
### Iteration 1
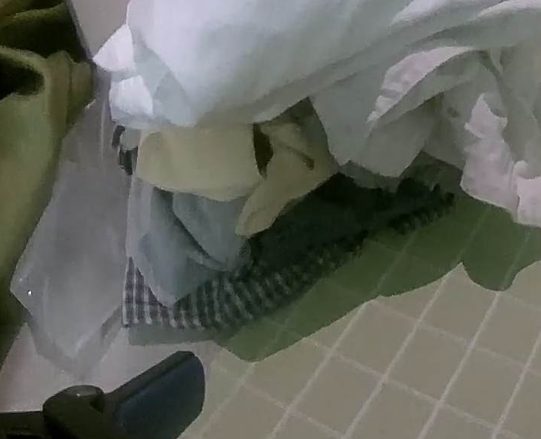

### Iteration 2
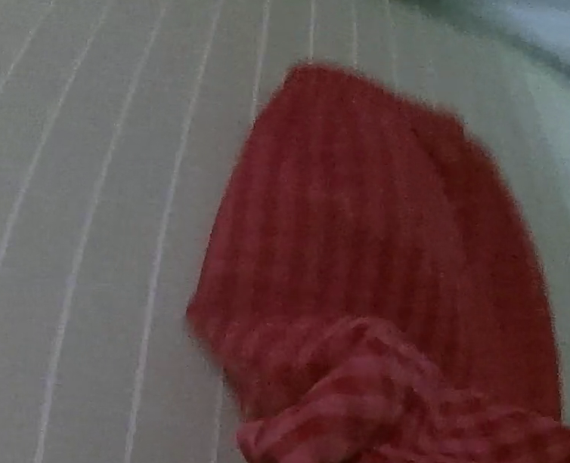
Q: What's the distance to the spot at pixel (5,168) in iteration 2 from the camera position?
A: roughly 257 millimetres

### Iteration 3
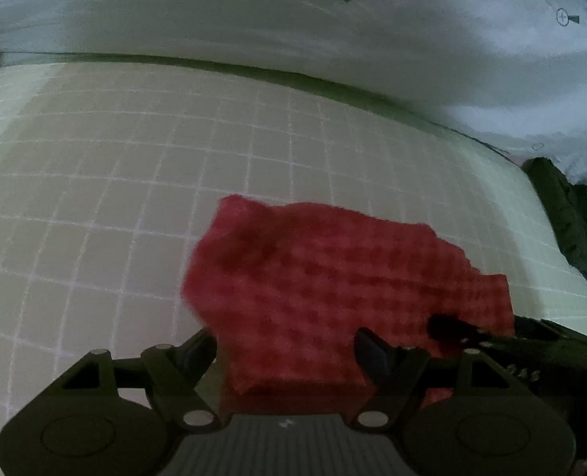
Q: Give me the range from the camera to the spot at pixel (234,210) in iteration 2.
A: roughly 268 millimetres
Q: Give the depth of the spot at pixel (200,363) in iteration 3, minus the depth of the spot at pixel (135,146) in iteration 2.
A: -188 millimetres
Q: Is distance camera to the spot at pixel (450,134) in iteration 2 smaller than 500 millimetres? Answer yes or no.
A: yes
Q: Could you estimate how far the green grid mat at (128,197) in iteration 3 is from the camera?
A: roughly 210 millimetres
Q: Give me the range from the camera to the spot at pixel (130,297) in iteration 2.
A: roughly 248 millimetres
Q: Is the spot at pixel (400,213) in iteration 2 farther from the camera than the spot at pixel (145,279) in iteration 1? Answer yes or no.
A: no
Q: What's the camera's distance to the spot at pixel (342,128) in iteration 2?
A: roughly 307 millimetres
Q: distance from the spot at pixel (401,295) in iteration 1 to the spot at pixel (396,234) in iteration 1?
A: roughly 58 millimetres
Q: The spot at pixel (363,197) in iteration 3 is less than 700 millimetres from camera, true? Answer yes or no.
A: yes
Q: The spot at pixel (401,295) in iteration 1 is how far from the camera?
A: roughly 376 millimetres
